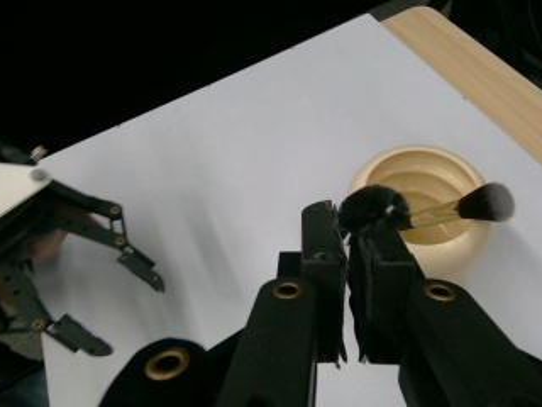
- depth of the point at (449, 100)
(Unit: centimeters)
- It's roughly 40.5 centimeters from the lens.
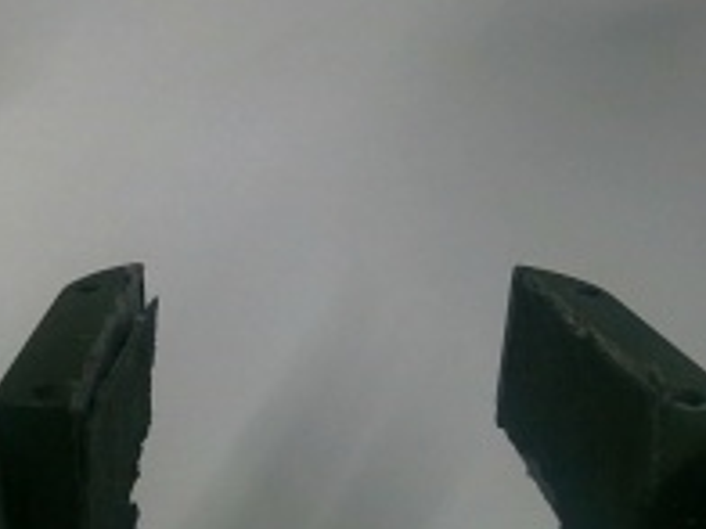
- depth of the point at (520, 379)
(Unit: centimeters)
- It's roughly 9.9 centimeters from the lens.
